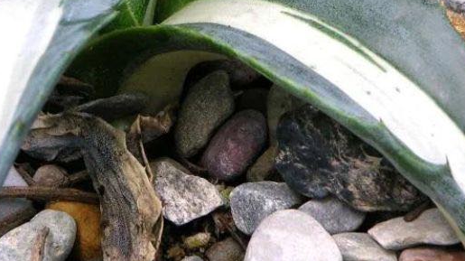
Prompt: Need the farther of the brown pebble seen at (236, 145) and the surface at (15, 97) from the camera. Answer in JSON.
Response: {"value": "brown pebble seen at (236, 145)"}

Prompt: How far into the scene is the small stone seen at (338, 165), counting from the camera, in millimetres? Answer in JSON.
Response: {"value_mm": 404}

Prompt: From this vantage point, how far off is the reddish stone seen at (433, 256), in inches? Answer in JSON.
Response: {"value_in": 15.4}

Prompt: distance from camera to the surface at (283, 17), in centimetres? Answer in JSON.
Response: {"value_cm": 39.6}

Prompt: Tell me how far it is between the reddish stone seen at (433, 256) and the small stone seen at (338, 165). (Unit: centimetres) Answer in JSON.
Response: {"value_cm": 3.8}

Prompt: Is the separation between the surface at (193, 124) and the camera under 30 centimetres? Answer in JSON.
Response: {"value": false}

